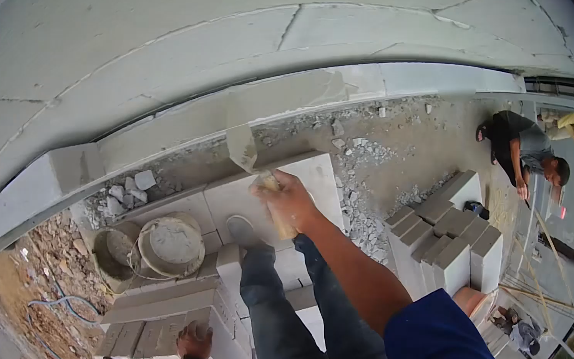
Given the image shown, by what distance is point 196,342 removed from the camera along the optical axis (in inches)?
19.30

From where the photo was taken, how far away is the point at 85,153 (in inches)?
17.91

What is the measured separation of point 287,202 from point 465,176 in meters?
1.667

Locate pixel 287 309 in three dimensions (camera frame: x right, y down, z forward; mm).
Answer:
(5, 403, 656)

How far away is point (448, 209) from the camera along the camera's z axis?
1.228 metres

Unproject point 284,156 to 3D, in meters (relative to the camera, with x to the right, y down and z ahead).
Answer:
(-0.012, -0.124, 1.252)

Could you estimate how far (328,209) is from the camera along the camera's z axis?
3.569 ft

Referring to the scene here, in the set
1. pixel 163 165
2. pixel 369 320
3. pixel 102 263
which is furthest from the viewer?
pixel 163 165

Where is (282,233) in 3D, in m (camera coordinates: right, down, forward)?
(-0.008, 0.096, 0.416)

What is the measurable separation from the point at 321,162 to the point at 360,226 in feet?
1.749

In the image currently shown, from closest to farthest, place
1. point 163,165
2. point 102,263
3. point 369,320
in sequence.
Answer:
point 369,320 < point 102,263 < point 163,165

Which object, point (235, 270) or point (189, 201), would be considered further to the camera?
point (189, 201)

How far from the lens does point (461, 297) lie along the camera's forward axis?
0.895 metres

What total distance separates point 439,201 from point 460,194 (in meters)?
0.196

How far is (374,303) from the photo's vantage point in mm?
346

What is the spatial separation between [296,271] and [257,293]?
47.0 cm

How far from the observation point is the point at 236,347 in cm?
73.1

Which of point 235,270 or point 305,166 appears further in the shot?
point 305,166

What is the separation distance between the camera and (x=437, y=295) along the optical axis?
0.275 metres

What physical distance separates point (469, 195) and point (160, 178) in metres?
1.959

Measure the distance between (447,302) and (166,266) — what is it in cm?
102.6

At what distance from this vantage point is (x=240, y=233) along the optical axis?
1.045m

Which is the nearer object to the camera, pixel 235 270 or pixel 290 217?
pixel 290 217
